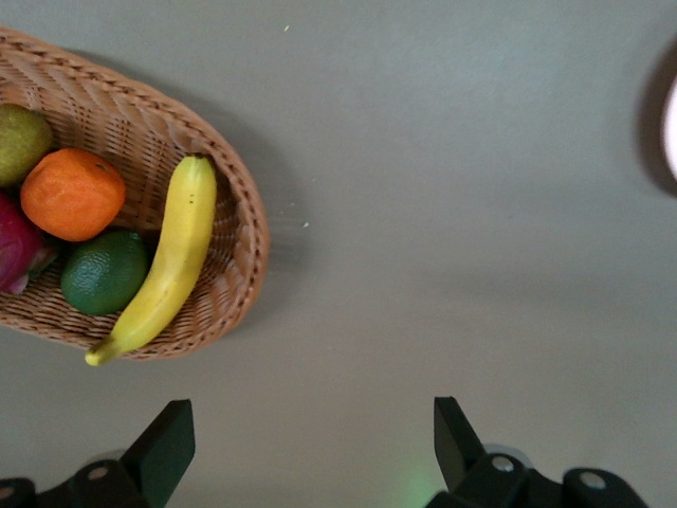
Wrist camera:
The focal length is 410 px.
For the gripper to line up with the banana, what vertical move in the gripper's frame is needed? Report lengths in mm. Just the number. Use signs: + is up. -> +34
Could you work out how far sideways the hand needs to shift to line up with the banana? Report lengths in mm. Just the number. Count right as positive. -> -129
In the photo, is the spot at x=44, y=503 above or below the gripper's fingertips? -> below
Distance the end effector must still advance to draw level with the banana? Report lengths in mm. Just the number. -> 203
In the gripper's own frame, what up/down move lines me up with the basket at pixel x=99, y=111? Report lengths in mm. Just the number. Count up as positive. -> +162
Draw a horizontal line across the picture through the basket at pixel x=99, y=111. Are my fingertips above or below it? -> below
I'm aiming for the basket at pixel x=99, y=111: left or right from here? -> left
